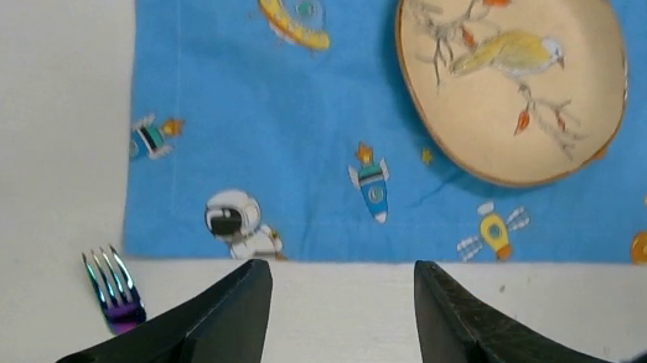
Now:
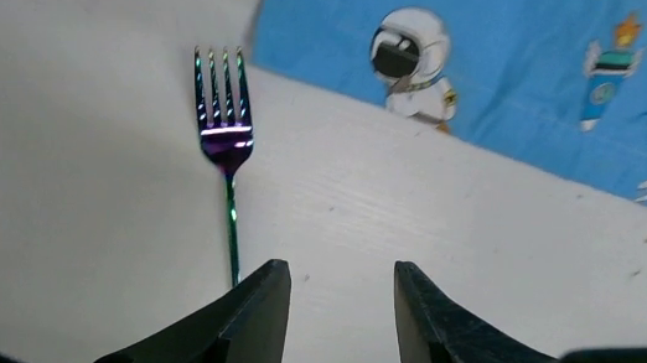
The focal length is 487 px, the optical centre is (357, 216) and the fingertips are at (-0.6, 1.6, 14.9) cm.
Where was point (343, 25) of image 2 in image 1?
[183, 214]
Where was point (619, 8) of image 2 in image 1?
[350, 143]
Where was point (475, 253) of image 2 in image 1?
[359, 344]
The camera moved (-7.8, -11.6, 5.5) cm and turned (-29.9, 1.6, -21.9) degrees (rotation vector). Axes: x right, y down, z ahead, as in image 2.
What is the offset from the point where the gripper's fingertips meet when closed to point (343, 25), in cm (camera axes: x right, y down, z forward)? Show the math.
Same point in image 1: (183, 214)
Lens distortion: small
Without the rotation = (183, 214) rotated by (29.9, -1.6, 21.9) degrees = (203, -151)
Parallax in y = -151 - 25 = -176 px
Pixels from centre = -151 - 216 = -367 px
Depth = (focal length * move down - pixels from centre * move ahead) / parallax = (487 * (-11.6) - (-367) * 5.5) / (-176) = (-5649.2 - (-2018.5)) / (-176) = -3630.7 / (-176) = 20.6 cm
Right of the camera = (x - centre x) * depth / focal length = (343 - 357) * 20.6 / 487 = -0.6 cm
Down from the camera = (y - centre y) * depth / focal length = (25 - 216) * 20.6 / 487 = -8.1 cm
From the fingertips = (right, down, depth) - fingertips = (-0.6, -8.1, 20.6) - (-0.6, 1.6, 14.9) = (0.0, -9.7, 5.7) cm
Would closing now pinch that exact spot? no
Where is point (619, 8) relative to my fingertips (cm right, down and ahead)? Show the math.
Same point in image 1: (350, 143)
Lens distortion: small
Without the rotation = (350, 143) rotated by (29.9, -1.6, 21.9) degrees = (425, -162)
Parallax in x = 425 - 619 = -194 px
Pixels from centre = 425 - 357 = 68 px
Depth = (focal length * move right - pixels from centre * move ahead) / parallax = (487 * (-7.8) - 68 * 5.5) / (-194) = (-3798.6 - 374) / (-194) = -4172.6 / (-194) = 21.5 cm
Right of the camera ~ 11.7 cm
Down from the camera ~ -9.3 cm
From the fingertips = (right, down, depth) - fingertips = (11.7, -9.3, 21.5) - (-0.6, 1.6, 14.9) = (12.3, -10.9, 6.6) cm
Would closing now pinch that exact spot? no
